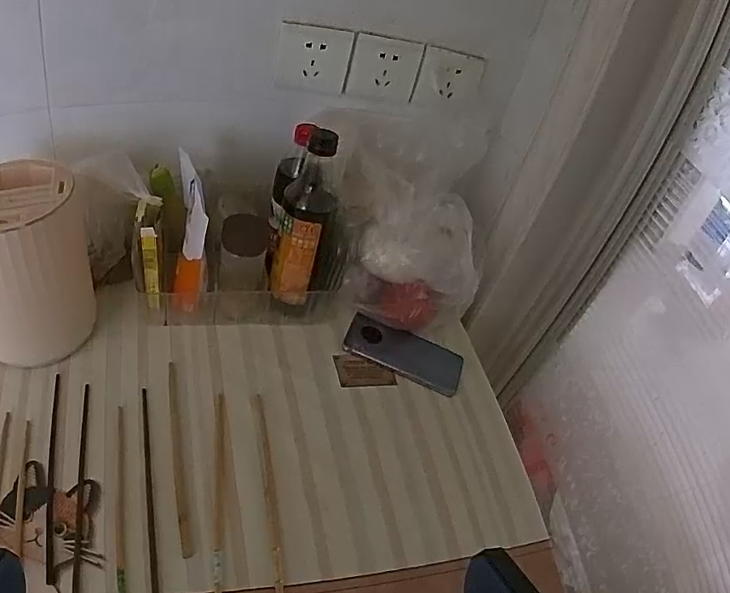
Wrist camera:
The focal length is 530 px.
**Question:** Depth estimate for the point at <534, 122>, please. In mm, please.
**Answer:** Around 614 millimeters.

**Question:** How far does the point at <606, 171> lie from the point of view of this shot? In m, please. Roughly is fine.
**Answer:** Around 0.58 meters.

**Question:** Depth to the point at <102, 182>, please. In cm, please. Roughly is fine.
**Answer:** Around 50 centimeters.

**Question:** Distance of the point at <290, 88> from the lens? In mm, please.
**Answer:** Around 567 millimeters.

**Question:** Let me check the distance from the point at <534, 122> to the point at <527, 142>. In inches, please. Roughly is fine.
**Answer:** Around 1 inch.

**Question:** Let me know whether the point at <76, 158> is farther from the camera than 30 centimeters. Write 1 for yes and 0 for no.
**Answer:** 1

